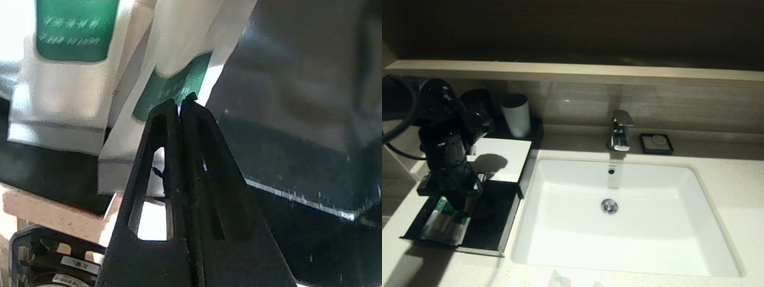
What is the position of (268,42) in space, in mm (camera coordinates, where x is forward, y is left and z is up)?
(153, -28, 37)

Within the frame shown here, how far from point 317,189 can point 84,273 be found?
0.292 metres

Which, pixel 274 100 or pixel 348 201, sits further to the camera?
pixel 348 201

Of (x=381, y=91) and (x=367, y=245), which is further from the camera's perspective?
(x=367, y=245)

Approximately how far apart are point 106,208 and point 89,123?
38 mm

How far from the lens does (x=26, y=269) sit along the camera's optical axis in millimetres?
429

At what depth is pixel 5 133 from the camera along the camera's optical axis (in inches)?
7.09

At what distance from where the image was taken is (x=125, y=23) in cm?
13.2

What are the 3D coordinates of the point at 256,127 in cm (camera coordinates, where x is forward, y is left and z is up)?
(18.3, -2.8, 0.7)

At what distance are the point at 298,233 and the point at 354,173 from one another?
3.8 centimetres

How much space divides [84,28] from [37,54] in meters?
0.021

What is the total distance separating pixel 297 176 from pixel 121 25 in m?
0.114

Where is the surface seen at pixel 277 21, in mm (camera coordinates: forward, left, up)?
(146, -30, 43)

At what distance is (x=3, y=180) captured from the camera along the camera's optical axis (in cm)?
16.9

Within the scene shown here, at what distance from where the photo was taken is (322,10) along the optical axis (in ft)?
0.465

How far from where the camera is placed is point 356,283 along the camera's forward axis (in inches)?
7.73

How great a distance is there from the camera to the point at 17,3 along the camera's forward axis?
0.134 metres

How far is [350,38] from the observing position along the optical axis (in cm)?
14.8

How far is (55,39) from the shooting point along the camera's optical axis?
12.9cm
